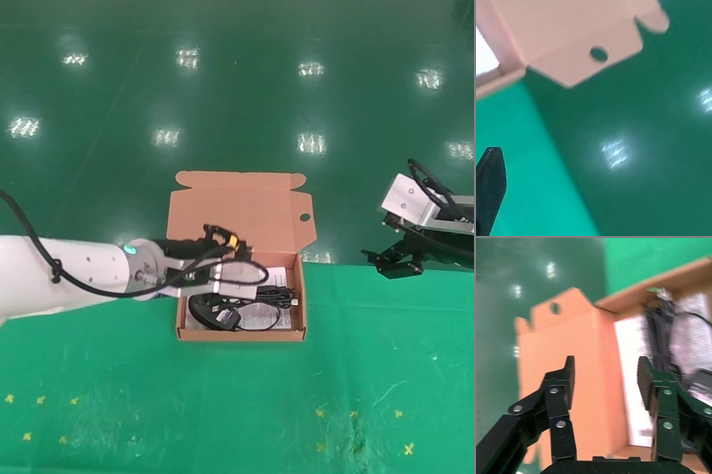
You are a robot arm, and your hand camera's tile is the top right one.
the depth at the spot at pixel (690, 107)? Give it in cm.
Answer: 55.7 centimetres
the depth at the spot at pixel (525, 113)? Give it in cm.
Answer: 42.9 centimetres
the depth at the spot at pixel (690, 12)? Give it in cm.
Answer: 59.3 centimetres
